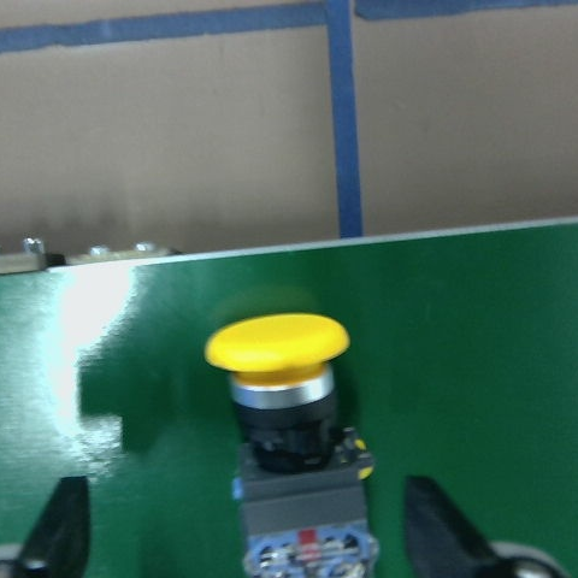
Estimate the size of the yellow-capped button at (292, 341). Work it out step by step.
True span ≈ 4.4 cm
Edges: (207, 348), (348, 338)
Apparent span = √((348 - 207)² + (348 - 338)²) = 141 px
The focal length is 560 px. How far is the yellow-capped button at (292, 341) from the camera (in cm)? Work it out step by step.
Depth = focal length · true span / apparent span = 560 · 4.4 / 141 = 17.5 cm
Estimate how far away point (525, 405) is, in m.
0.179
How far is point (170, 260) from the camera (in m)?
0.176
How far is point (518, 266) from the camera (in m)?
0.174
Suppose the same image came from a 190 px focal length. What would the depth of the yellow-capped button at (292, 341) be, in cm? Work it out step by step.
Depth = focal length · true span / apparent span = 190 · 4.4 / 141 = 5.9 cm
